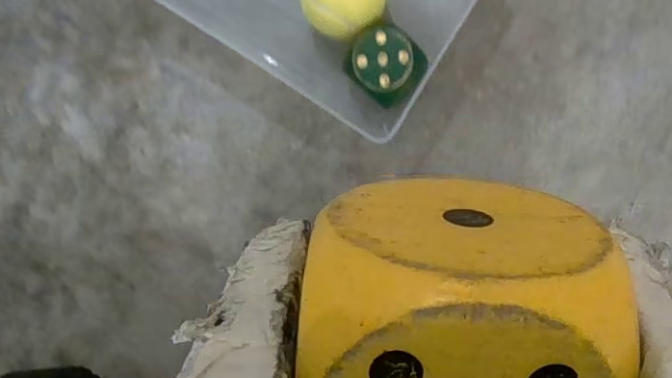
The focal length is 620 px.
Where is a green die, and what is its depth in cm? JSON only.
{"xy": [388, 63], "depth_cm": 45.9}
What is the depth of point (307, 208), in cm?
53.2
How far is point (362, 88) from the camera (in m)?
0.48
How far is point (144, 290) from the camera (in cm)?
55.3
